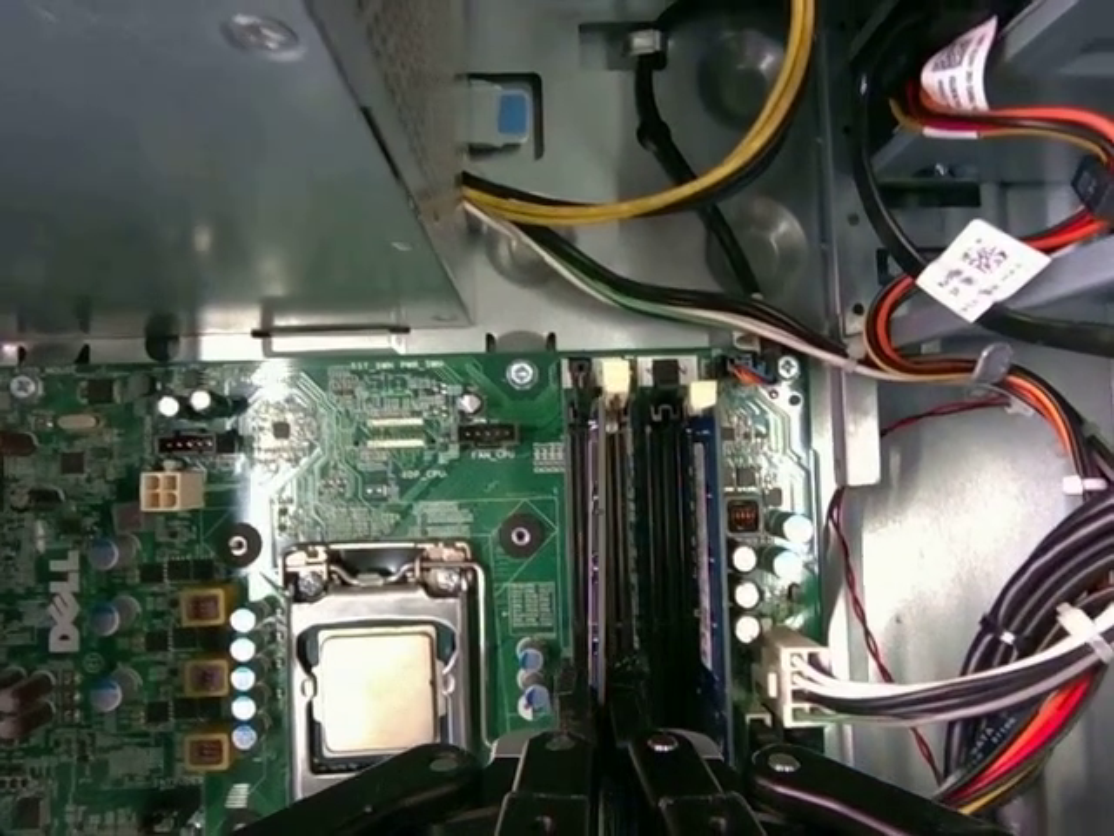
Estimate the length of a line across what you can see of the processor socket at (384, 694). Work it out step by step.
True span ≈ 3.2 cm
Endpoints: (315, 694), (441, 694)
Span in pixels = 441 - 315 = 126 px
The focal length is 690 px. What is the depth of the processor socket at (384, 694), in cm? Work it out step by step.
Depth = focal length · true span / span in pixels = 690 · 3.2 / 126 = 17.5 cm
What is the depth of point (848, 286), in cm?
19.7
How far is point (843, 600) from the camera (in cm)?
19.6
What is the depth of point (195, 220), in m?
0.104
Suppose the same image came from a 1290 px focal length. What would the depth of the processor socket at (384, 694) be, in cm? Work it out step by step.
Depth = focal length · true span / span in pixels = 1290 · 3.2 / 126 = 32.8 cm
